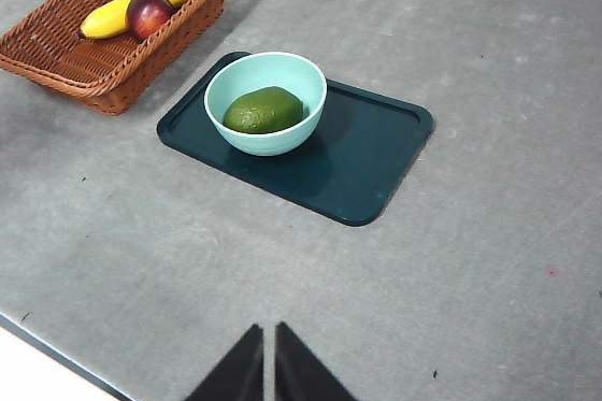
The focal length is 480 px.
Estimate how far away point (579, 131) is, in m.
0.472
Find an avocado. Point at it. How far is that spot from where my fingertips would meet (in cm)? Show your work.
Where the fingertips would meet: pixel (270, 339), depth ≈ 12.3 cm
Avocado: pixel (262, 110), depth ≈ 46.8 cm
Ahead = object depth - fingertip depth = 46.8 - 12.3 = 34.5 cm
Right of the fingertips ≈ -0.5 cm
Down from the fingertips ≈ -13.9 cm
Total distance = √(ahead² + right² + down²) = √(34.5² + (-0.5)² + (-13.9)²) = 37.2 cm
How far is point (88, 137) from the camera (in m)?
0.554
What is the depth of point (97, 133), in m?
0.556
